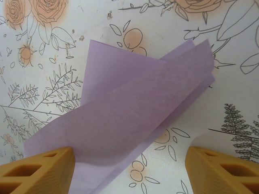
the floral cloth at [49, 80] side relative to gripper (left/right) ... left
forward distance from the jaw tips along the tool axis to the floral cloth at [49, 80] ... 5.7 cm
